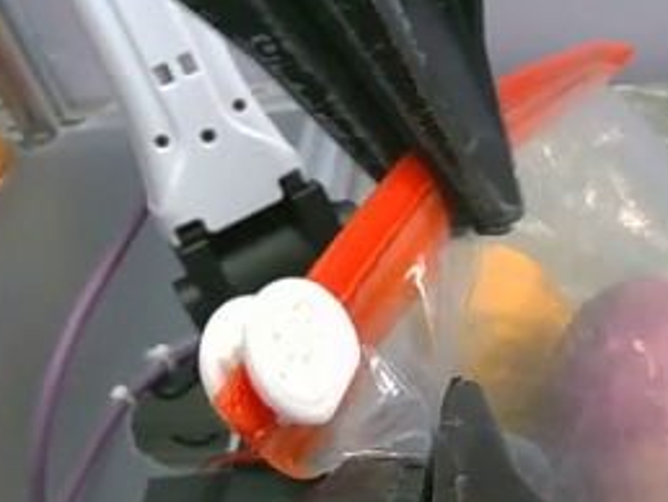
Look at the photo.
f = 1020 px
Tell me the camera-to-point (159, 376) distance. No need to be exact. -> Point (159, 376) has a depth from the camera of 59 cm.
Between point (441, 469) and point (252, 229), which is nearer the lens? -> The nearer to the camera, of point (252, 229) and point (441, 469), is point (441, 469).
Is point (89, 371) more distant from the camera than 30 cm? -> yes
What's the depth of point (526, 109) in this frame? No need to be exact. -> The depth of point (526, 109) is 17 cm.
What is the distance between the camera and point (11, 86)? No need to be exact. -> Looking through the camera, point (11, 86) is about 78 cm away.
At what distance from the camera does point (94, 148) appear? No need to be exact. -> Seen from the camera, point (94, 148) lies at a depth of 77 cm.
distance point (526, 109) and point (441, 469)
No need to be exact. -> Point (526, 109) and point (441, 469) are 8 cm apart.
